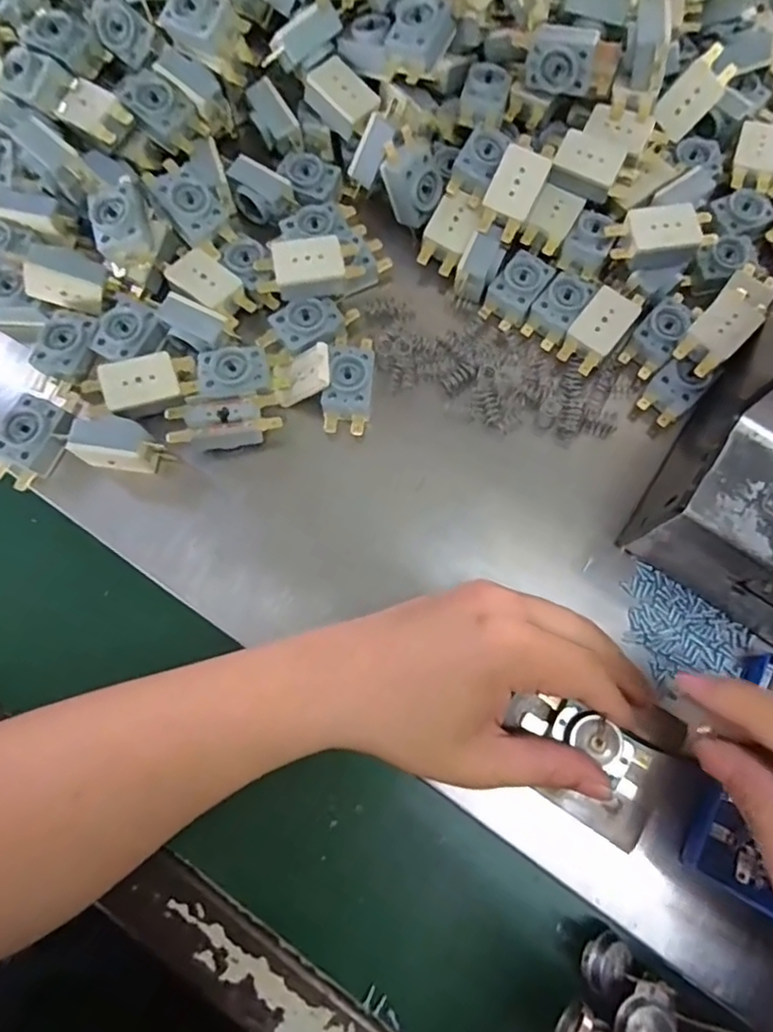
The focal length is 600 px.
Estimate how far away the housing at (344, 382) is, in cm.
33.6
